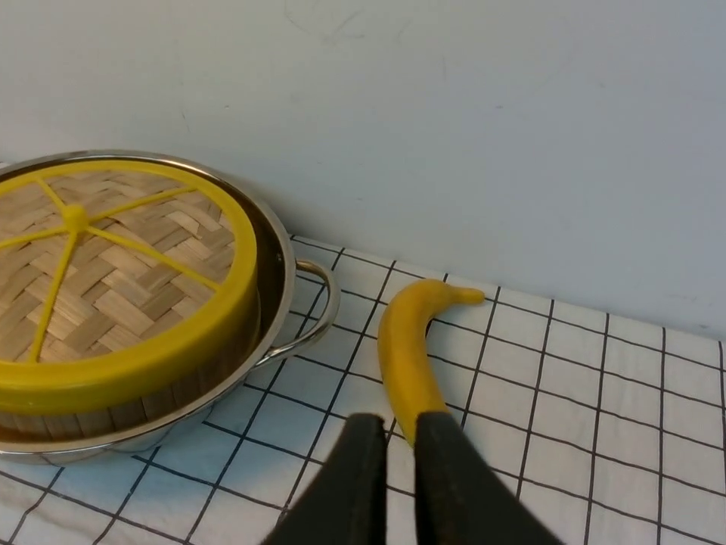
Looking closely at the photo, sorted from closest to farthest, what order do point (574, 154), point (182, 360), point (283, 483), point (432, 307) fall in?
point (182, 360), point (283, 483), point (574, 154), point (432, 307)

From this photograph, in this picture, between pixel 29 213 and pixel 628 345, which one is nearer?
pixel 29 213

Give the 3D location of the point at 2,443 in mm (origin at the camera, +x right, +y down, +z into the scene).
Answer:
(-199, 94, 384)

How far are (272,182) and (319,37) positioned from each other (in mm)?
146

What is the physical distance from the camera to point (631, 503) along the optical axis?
0.466 meters

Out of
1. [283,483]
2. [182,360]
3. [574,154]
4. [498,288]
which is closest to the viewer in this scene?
[182,360]

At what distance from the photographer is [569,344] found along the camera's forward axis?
1.843 ft

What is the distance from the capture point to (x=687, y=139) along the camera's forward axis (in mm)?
471

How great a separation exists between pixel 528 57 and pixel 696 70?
0.346ft

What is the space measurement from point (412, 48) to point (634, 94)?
0.505 ft

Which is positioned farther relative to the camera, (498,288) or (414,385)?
(498,288)

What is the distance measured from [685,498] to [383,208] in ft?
1.041

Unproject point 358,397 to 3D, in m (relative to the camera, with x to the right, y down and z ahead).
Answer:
(-0.003, 0.093, 0.509)

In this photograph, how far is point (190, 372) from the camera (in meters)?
0.425

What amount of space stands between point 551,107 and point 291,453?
30.2 centimetres

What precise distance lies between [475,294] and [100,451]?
0.314m

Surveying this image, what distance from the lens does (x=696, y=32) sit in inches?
16.69

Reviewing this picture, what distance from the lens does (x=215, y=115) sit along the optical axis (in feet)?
1.867

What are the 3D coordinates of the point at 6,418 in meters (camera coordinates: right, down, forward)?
(-0.208, 0.086, 0.407)

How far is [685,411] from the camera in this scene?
52.5 centimetres

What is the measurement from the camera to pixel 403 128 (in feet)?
1.729

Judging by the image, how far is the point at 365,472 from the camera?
0.093 meters

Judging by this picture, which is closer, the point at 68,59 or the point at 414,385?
the point at 414,385
